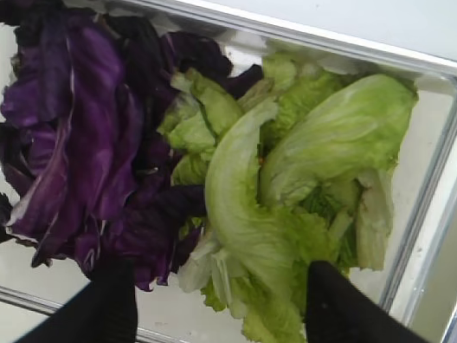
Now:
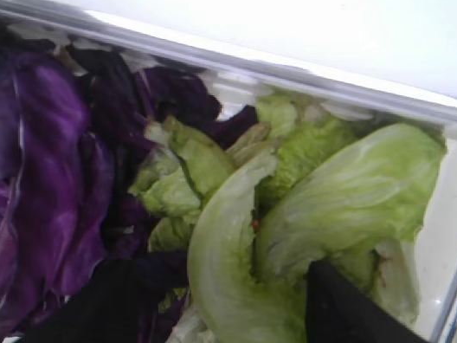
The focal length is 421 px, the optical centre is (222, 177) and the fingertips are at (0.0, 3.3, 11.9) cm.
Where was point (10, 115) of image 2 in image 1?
[63, 66]
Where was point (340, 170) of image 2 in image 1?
[329, 111]
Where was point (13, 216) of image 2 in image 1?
[66, 147]
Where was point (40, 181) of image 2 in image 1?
[85, 121]
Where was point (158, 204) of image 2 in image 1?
[181, 142]
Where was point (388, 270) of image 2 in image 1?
[369, 197]
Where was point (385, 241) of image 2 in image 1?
[366, 172]
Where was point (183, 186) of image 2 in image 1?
[201, 128]
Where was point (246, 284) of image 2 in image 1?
[252, 207]
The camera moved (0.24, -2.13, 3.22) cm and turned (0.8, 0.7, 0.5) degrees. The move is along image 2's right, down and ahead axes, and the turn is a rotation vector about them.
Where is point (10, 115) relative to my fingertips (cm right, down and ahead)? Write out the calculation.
In image 1: (63, 66)
Lens distortion: small
Corrected for the turn = (63, 66) rotated by (-0.8, -0.7, -0.5) degrees = (57, 73)
Disparity in x = 57 - 10 = 47 px
Pixels from centre = 57 - 222 = -165 px
Depth = (focal length * move right - pixels from centre * move ahead) / disparity = (421 * 0.24 - (-165) * 3.22) / 47 = (101.04 - (-531.3)) / 47 = 632.34 / 47 = 13.5 cm
Right of the camera = (x - centre x) * depth / focal length = (10 - 222) * 13.5 / 421 = -6.8 cm
Down from the camera = (y - centre y) * depth / focal length = (115 - 177) * 13.5 / 421 = -2.0 cm
Offset = (right, down, depth) - fingertips = (-6.8, -2.0, 13.5) - (0.0, 3.3, 11.9) = (-6.8, -5.3, 1.6) cm
Between the fingers? no
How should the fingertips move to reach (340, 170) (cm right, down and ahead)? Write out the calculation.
In image 1: (329, 111)
Lens distortion: small
Corrected for the turn = (329, 111) rotated by (-0.8, -0.7, -0.5) degrees = (323, 116)
Disparity in y = 116 - 170 = -54 px
Pixels from centre = 116 - 177 = -61 px
Depth = (focal length * move down - pixels from centre * move ahead) / disparity = (421 * (-2.13) - (-61) * 3.22) / (-54) = (-896.73 - (-196.42)) / (-54) = -700.31 / (-54) = 13.0 cm
Right of the camera = (x - centre x) * depth / focal length = (340 - 222) * 13.0 / 421 = 3.6 cm
Down from the camera = (y - centre y) * depth / focal length = (170 - 177) * 13.0 / 421 = -0.2 cm
Offset = (right, down, depth) - fingertips = (3.6, -0.2, 13.0) - (0.0, 3.3, 11.9) = (3.6, -3.5, 1.1) cm
Between the fingers? no
